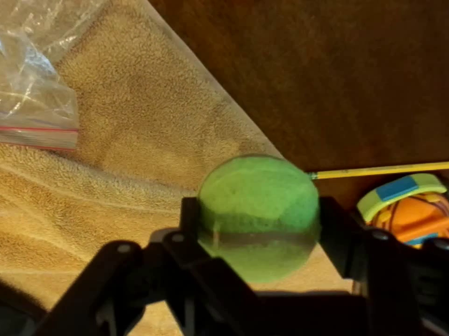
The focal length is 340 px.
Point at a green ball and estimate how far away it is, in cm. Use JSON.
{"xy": [259, 227], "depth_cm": 14.4}
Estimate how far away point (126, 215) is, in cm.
32.5
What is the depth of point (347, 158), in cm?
31.9
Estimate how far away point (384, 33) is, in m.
0.242
